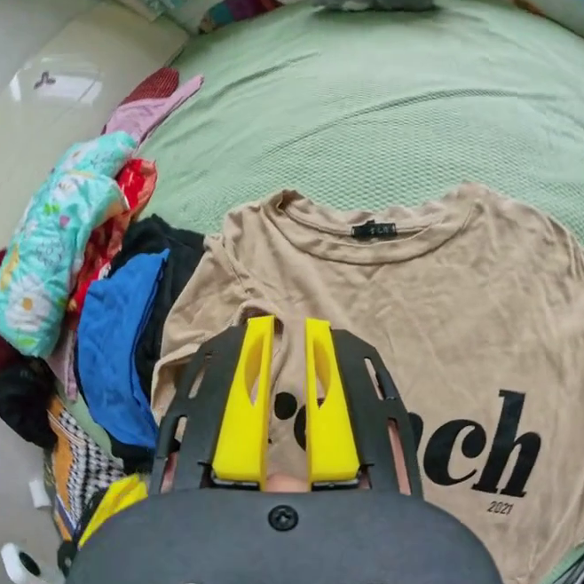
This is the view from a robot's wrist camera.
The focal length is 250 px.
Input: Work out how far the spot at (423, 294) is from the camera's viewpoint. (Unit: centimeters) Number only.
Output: 20.7
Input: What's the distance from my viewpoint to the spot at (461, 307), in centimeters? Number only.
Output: 19.0
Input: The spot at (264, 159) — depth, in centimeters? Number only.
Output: 34.2
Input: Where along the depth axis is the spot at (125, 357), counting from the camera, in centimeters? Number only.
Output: 27.1
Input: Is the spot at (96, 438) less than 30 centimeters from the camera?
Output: no
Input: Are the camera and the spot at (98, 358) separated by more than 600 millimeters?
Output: no
